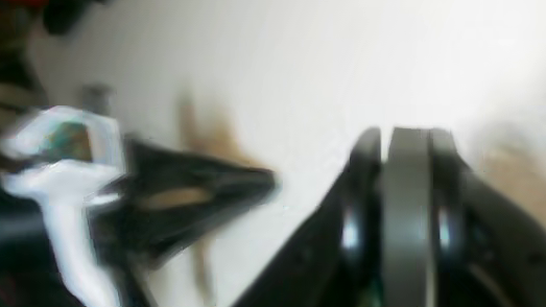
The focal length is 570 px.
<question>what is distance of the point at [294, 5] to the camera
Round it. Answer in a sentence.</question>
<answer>The distance from the camera to the point at [294, 5] is 42 cm.</answer>
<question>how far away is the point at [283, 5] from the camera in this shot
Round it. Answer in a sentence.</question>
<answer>Measured from the camera, the point at [283, 5] is 43 cm away.</answer>
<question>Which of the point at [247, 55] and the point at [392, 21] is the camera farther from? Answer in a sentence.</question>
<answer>Comparing the point at [247, 55] with the point at [392, 21], the object at greater depth is the point at [247, 55].</answer>
